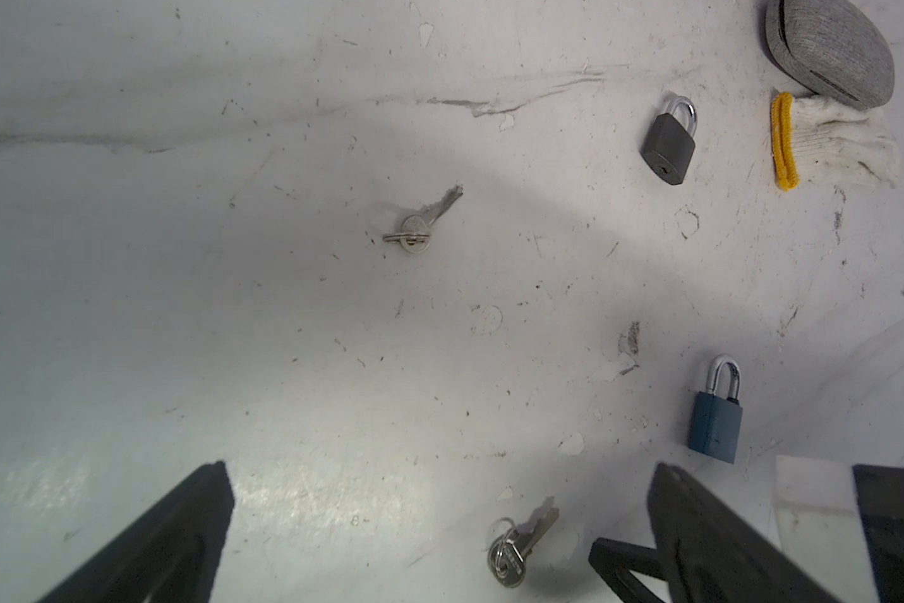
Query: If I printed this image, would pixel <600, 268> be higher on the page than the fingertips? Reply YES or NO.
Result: YES.
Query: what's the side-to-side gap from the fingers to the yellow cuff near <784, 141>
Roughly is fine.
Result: 26 cm right to line up with the yellow cuff near <784, 141>.
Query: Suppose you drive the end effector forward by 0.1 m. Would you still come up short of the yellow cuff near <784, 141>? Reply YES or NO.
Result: YES
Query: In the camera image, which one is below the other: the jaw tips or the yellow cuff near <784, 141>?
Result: In the camera image, the jaw tips are below the yellow cuff near <784, 141>.
